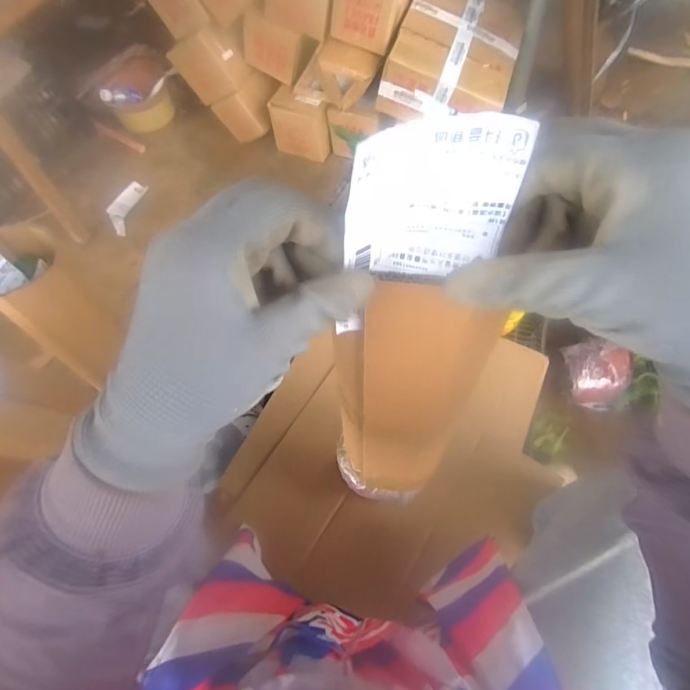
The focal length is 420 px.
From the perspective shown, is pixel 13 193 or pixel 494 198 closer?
pixel 494 198

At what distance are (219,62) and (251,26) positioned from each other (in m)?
0.14

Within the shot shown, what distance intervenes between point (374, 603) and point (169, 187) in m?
1.45

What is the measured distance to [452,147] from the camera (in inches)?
6.27

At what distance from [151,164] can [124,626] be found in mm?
1557

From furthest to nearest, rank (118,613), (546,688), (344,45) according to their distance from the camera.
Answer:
(344,45)
(546,688)
(118,613)

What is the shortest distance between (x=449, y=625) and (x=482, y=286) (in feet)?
1.35

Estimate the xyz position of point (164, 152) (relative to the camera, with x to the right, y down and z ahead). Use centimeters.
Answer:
(-61.5, -65.8, 145.0)

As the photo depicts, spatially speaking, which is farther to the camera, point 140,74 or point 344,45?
point 140,74

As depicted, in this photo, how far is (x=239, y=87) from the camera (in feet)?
4.25

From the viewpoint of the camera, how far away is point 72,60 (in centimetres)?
130.3

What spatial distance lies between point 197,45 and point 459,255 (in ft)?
4.52

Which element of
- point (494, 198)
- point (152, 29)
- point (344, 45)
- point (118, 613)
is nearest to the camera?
point (494, 198)

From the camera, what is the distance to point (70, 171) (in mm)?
1331

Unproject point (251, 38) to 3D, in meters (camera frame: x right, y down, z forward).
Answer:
(-0.260, -0.863, 1.184)

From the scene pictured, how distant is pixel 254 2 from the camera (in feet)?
3.56

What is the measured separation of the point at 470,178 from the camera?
0.17 metres

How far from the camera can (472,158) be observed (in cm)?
16.2

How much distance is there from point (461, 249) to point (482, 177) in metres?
0.04

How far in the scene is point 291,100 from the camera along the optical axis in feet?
4.08

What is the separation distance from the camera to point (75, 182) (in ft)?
4.43

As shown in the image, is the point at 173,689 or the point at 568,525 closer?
the point at 173,689

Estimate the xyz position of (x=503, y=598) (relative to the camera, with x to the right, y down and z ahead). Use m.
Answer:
(0.156, 0.248, 0.417)
